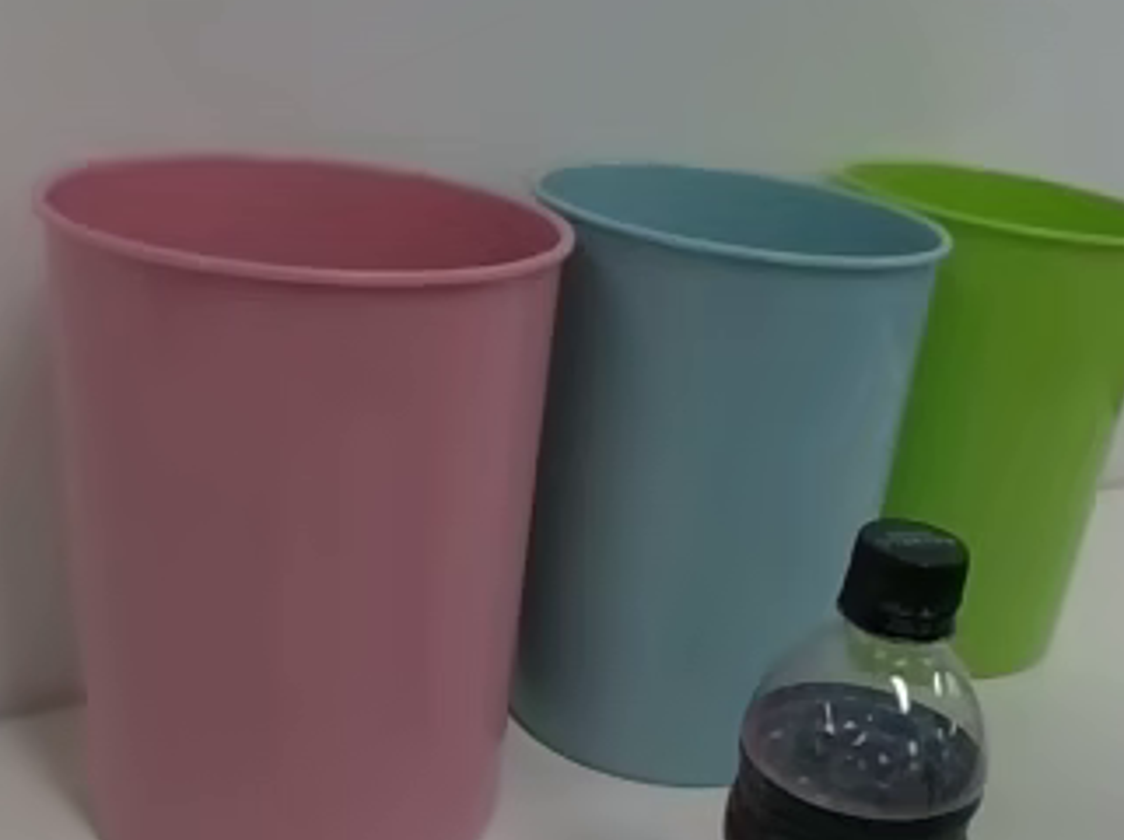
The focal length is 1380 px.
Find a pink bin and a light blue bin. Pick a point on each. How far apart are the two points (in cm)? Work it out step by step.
Pink bin: pixel (306, 505), depth ≈ 39.3 cm
Light blue bin: pixel (730, 456), depth ≈ 49.2 cm
Offset across the image ≈ 12.5 cm
Depth offset = 49.2 - 39.3 = 9.9 cm
Total distance = √(offset across the image² + depth offset²) = √(12.5² + 9.9²) = 15.9 cm
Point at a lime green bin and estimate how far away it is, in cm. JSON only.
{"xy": [1024, 383], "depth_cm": 60.2}
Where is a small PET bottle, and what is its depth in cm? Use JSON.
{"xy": [835, 834], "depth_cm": 35.6}
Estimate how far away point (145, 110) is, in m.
0.483
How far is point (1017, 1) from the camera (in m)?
0.694
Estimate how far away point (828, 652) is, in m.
0.369
